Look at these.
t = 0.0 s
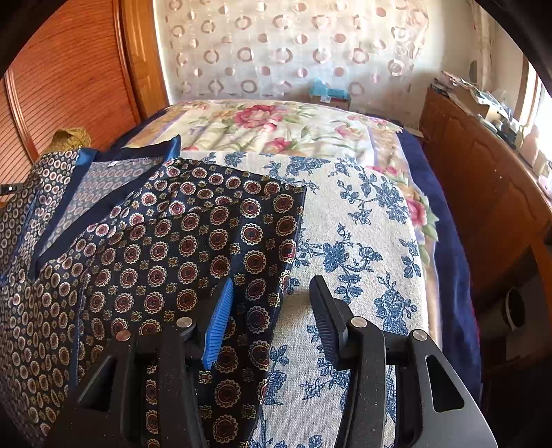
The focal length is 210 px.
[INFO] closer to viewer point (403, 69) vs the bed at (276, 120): bed at (276, 120)
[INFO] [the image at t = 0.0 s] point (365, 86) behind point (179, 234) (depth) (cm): 117
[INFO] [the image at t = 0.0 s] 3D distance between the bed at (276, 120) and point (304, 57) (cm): 101
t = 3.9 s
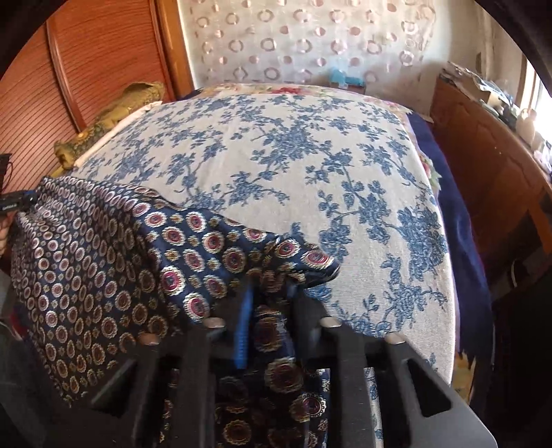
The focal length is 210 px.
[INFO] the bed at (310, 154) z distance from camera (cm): 21
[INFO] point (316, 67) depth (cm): 150
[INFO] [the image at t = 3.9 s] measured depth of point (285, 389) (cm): 8
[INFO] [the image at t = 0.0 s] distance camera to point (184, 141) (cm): 81
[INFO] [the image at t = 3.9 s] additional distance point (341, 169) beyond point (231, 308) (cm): 11
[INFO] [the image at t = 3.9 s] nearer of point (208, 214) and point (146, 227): point (146, 227)
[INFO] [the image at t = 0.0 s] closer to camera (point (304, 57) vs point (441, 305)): point (441, 305)
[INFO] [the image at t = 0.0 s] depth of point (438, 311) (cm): 33
